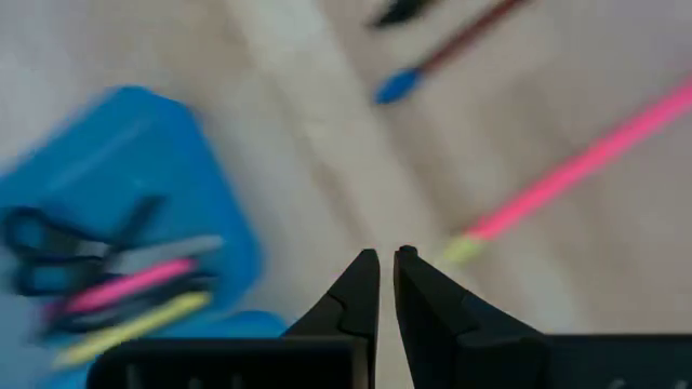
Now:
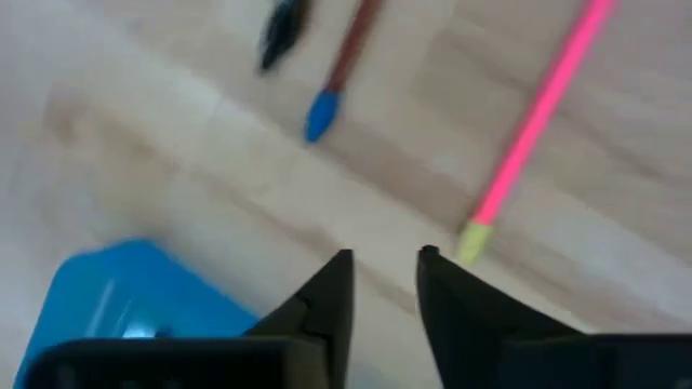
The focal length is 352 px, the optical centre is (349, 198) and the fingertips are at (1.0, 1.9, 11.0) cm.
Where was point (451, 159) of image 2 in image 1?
[479, 174]
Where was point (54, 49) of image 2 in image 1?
out of view
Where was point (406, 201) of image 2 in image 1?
[425, 191]
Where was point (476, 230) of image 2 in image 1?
[466, 242]
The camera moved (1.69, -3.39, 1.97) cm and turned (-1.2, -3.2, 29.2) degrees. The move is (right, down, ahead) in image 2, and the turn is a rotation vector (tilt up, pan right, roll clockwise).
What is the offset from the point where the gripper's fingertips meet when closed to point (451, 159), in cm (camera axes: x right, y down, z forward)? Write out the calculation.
Match in image 1: (479, 174)
Lens distortion: small
Without the rotation = (479, 174) rotated by (1.2, 3.2, -29.2) degrees = (470, 99)
Disparity in y = 99 - 159 = -60 px
Pixels from centre = 99 - 198 = -99 px
Depth = (focal length × move down - pixels from centre × move ahead) / disparity = (352 × (-3.39) - (-99) × 1.97) / (-60) = (-1193.28 - (-195.03)) / (-60) = -998.25 / (-60) = 16.6 cm
Right of the camera = (x - centre x) × depth / focal length = (451 - 349) × 16.6 / 352 = 4.8 cm
Down from the camera = (y - centre y) × depth / focal length = (159 - 198) × 16.6 / 352 = -1.8 cm
From the fingertips = (right, down, depth) - fingertips = (4.8, -1.8, 16.6) - (1.0, 1.9, 11.0) = (3.8, -3.7, 5.6) cm
Is that point where the fingertips would close? no
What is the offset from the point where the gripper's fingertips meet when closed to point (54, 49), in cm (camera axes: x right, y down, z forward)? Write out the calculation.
Match in image 1: out of view, so can't triangulate
Depth by eye ≈ 20.3 cm
Right of the camera ≈ -17.2 cm
Down from the camera ≈ -8.7 cm
From the fingertips = (right, down, depth) - fingertips = (-17.2, -8.7, 20.3) - (1.0, 1.9, 11.0) = (-18.2, -10.6, 9.3) cm
Is that point where the fingertips would close? no
